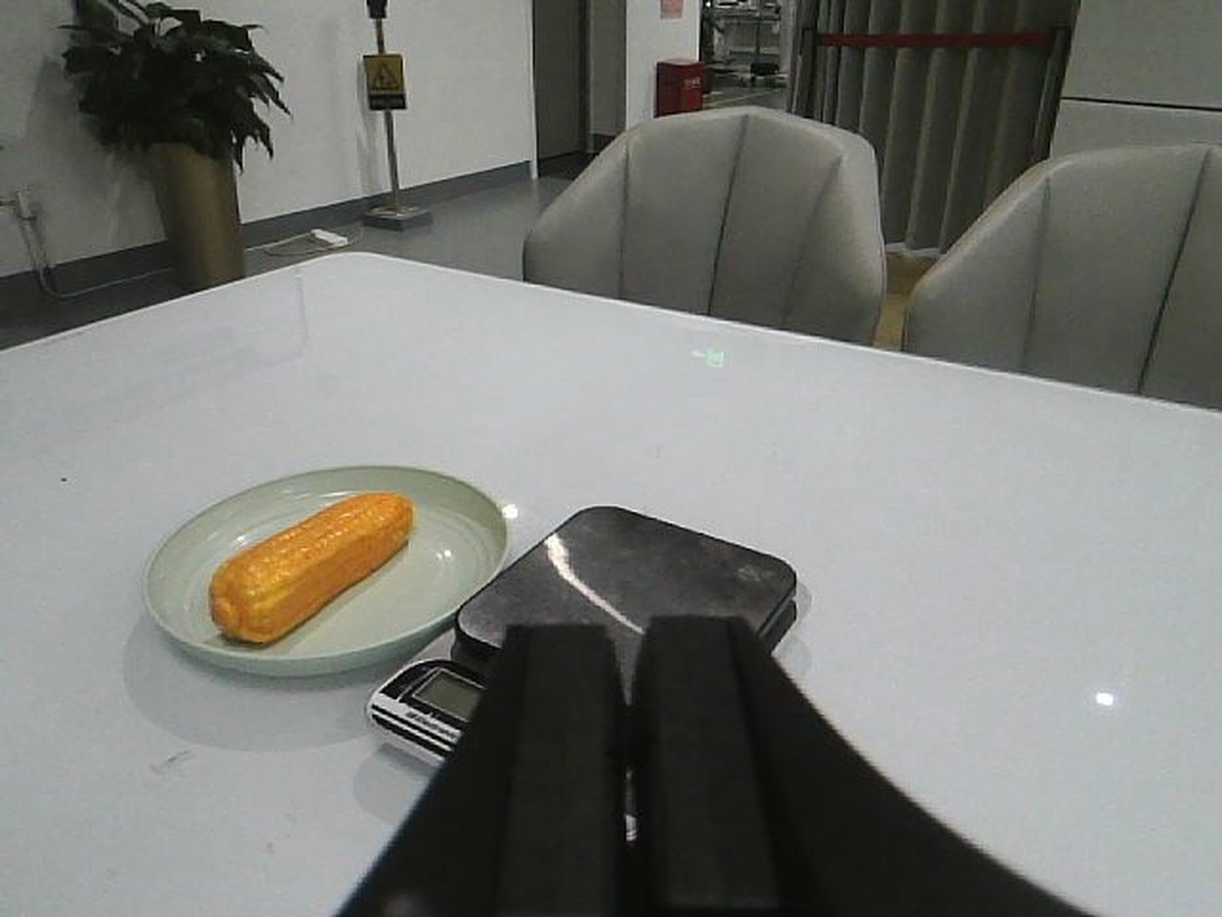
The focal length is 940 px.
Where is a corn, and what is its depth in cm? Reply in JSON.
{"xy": [277, 583], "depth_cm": 48.1}
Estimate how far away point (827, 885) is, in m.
0.066
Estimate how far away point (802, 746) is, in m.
0.085
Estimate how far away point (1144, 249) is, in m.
1.022
